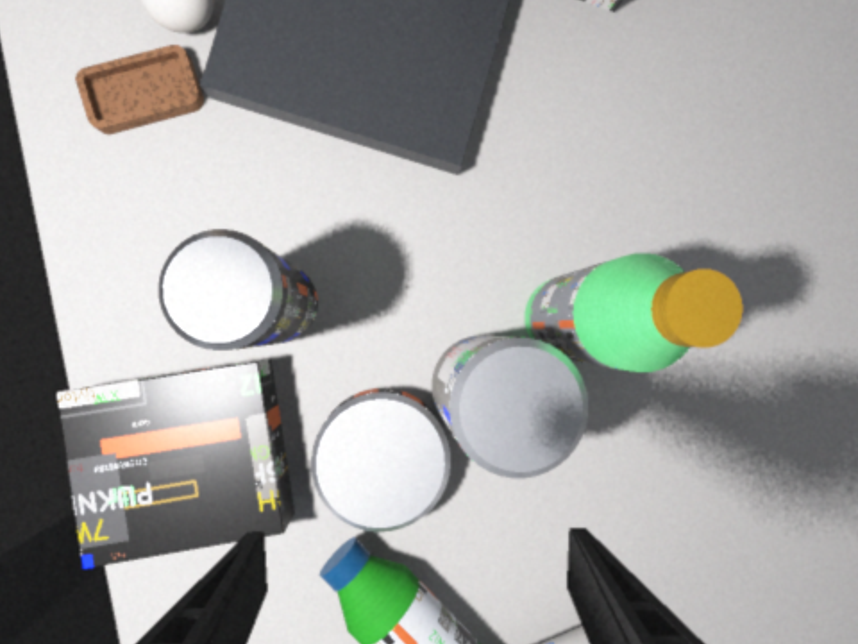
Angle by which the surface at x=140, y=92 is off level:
0°
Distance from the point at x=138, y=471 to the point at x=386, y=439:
144 millimetres
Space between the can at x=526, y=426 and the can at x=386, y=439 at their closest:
4 millimetres
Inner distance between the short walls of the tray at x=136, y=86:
60 millimetres
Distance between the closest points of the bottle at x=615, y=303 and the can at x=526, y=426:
12 millimetres
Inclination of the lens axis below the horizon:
86°
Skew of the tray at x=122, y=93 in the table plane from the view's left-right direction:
17°
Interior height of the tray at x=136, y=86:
8 millimetres
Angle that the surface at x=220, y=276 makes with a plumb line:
90°
